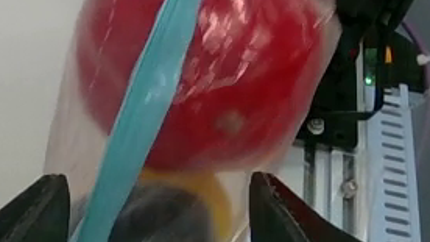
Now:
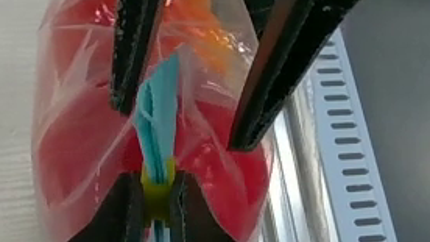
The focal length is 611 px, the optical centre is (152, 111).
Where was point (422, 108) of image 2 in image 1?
out of view
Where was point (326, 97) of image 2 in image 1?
[386, 204]
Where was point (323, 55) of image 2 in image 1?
[392, 168]
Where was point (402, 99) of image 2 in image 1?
out of view
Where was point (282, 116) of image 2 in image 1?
[341, 210]
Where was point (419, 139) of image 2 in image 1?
out of view
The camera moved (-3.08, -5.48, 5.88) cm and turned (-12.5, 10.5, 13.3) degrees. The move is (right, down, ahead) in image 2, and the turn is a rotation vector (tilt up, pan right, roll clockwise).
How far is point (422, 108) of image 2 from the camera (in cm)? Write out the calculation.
Match in image 1: out of view, so can't triangulate
Depth ≈ 42.9 cm
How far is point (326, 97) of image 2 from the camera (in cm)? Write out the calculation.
Match in image 1: (386, 204)
Lens distortion: small
Without the rotation = (386, 204) rotated by (12.5, -10.5, -13.3) degrees = (264, 29)
Shift in y = 29 − 97 = -68 px
Pixels from centre = 29 − 111 = -82 px
Depth = (focal length × move down − pixels from centre × move ahead) ÷ shift = (611 × (-5.48) − (-82) × 5.88) ÷ (-68) = (-3348.28 − (-482.16)) ÷ (-68) = -2866.12 ÷ (-68) = 42.1 cm
